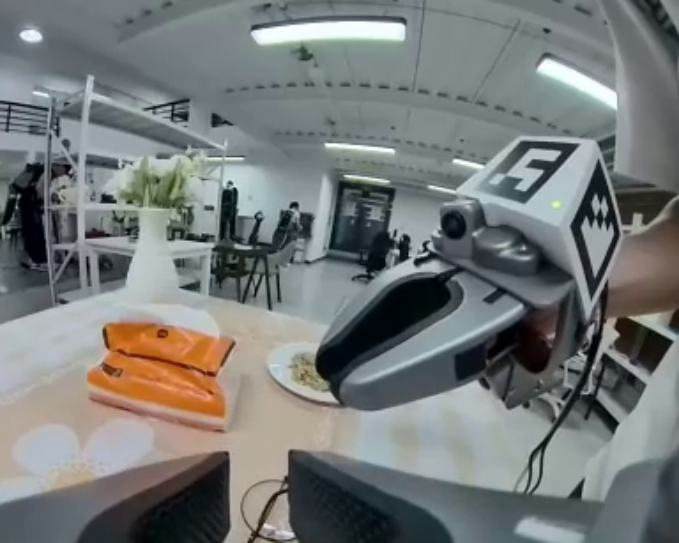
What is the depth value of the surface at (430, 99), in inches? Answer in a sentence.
The distance from the camera to the surface at (430, 99) is 131.4 inches.
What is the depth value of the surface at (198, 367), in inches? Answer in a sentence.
The distance from the camera to the surface at (198, 367) is 8.1 inches.
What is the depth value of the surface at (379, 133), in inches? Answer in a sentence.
The distance from the camera to the surface at (379, 133) is 187.3 inches.
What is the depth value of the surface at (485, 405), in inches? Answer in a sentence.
The distance from the camera to the surface at (485, 405) is 14.9 inches.
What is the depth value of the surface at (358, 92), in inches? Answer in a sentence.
The distance from the camera to the surface at (358, 92) is 134.4 inches.
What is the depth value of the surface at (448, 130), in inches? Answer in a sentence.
The distance from the camera to the surface at (448, 130) is 165.7 inches.
